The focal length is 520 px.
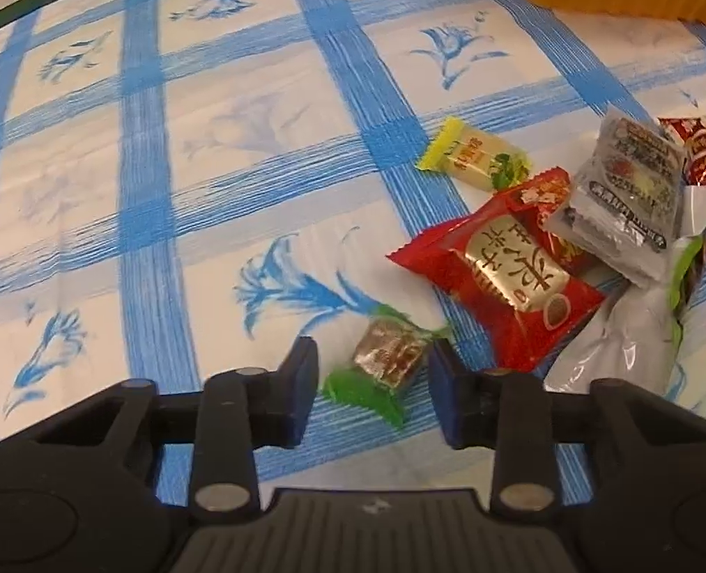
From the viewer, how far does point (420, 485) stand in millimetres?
162

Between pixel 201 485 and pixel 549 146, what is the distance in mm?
212

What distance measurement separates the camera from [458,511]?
61mm

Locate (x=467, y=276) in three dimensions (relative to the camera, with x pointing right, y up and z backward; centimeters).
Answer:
(3.8, 0.3, -16.9)

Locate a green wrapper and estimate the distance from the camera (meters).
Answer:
(389, 363), 0.170 meters

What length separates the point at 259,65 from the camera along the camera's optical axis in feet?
0.873

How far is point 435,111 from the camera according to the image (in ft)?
0.781

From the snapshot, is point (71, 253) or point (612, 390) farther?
point (71, 253)

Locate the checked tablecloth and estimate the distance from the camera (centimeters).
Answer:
(179, 171), 23.6 centimeters

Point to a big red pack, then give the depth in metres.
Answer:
(518, 280), 0.161 metres

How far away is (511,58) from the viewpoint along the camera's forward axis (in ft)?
0.826

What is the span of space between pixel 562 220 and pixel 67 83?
0.303 metres

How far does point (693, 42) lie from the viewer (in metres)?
0.248

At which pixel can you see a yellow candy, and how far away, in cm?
[473, 150], 21.0 cm

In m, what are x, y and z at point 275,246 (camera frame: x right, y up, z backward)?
(-0.032, 0.016, -0.212)

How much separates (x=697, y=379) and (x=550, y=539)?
152mm

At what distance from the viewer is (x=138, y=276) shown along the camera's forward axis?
21.2 cm

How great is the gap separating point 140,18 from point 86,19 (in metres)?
0.059

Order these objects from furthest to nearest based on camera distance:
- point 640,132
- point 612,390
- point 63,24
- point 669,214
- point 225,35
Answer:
point 63,24 → point 225,35 → point 640,132 → point 669,214 → point 612,390

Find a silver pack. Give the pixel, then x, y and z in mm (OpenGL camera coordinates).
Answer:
(632, 193), at (99, 31, -164)

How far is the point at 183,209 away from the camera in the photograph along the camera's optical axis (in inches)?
8.87

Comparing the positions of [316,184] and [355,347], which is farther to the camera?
[316,184]
